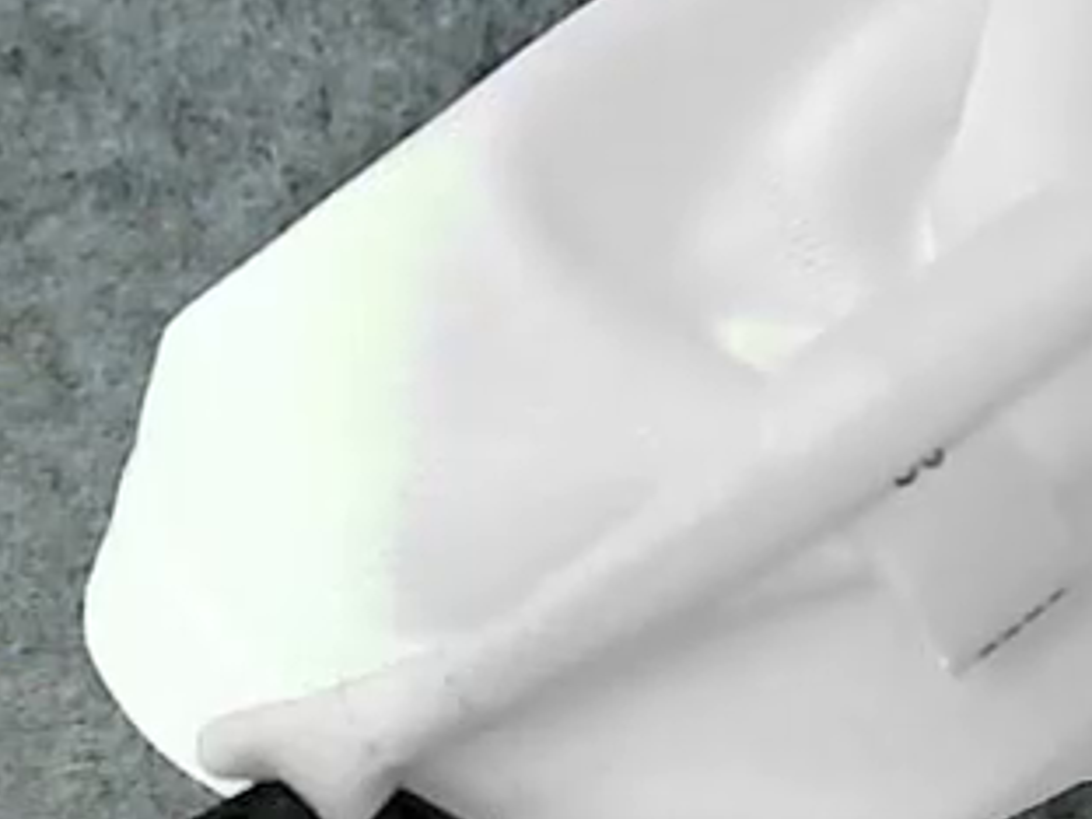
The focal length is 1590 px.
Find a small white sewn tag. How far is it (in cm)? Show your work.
Pixel: (971, 540)
Edge pixels: (899, 595), (1051, 489)
Size in the image = √((1051 - 899)² + (595 - 489)²) = 185 px
Physical size ≈ 1.7 cm
Distance = focal length · physical size / size in the image = 1590 · 1.7 / 185 = 14.6 cm
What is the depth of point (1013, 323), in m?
0.143
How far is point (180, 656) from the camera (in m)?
0.167
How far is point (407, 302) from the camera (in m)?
0.152
